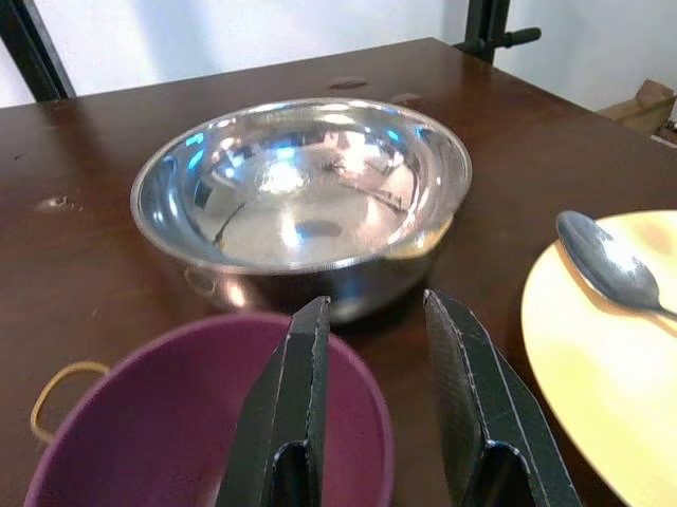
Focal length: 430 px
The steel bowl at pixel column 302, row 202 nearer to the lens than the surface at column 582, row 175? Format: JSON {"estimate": true}
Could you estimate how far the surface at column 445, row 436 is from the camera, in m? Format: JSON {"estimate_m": 0.084}
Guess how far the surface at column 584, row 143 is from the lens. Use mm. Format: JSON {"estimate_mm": 382}
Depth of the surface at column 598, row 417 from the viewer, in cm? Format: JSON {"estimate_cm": 18.0}
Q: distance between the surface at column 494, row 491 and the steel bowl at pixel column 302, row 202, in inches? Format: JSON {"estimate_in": 9.5}
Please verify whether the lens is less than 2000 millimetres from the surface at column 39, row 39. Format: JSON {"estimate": true}
